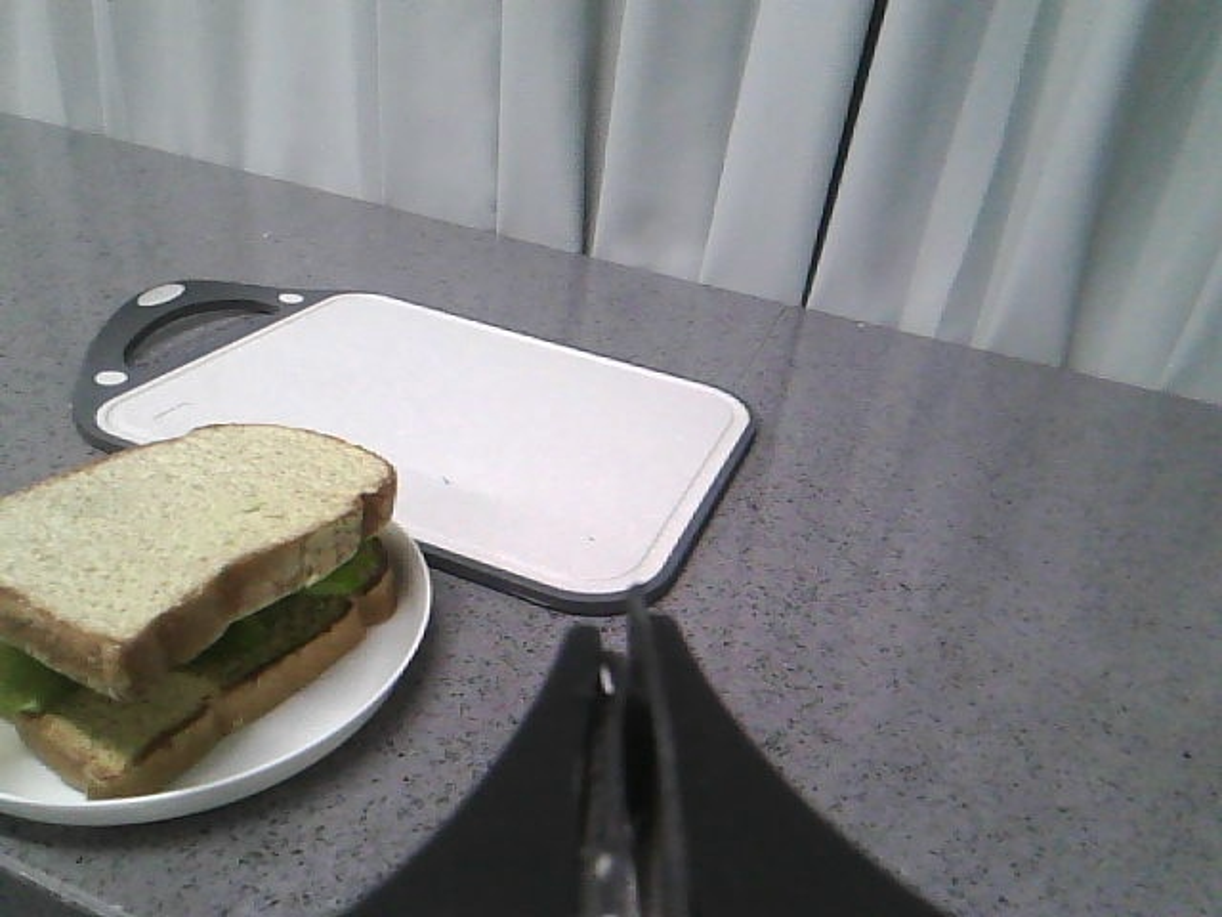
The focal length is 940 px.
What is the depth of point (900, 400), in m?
0.644
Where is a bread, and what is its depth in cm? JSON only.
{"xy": [107, 746], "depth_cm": 28.9}
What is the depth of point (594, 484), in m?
0.487
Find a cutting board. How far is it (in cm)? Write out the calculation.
Location: (566, 472)
Opposite edges: (92, 344), (706, 517)
Size in pixels = sqrt((706 - 92)^2 + (517 - 344)^2) = 638 px
Physical size: about 36.2 cm
Depth = focal length * physical size / size in pixels = 940 * 36.2 / 638 = 53.3 cm
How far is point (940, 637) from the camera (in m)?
0.421
